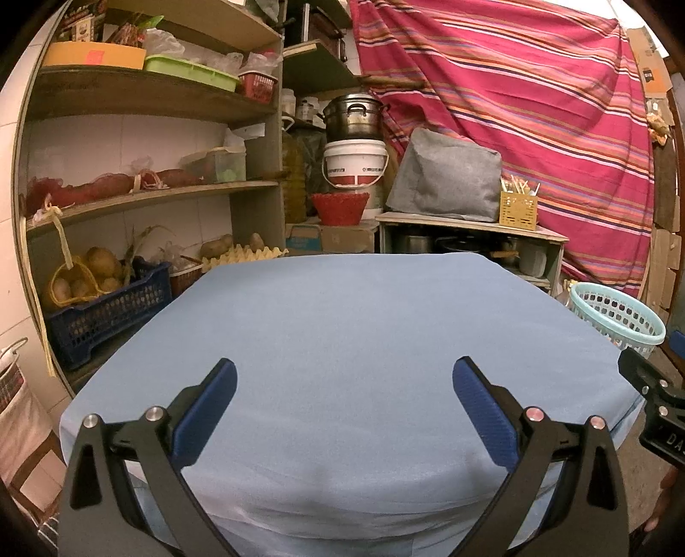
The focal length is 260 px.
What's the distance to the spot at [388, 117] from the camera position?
117.9 centimeters
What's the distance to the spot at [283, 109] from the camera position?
96.0 centimeters
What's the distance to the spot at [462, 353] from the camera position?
27.3 centimeters
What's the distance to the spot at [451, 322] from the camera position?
34.1 centimeters
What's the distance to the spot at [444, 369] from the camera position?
25.3 centimeters
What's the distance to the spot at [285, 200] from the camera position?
103.0 centimeters
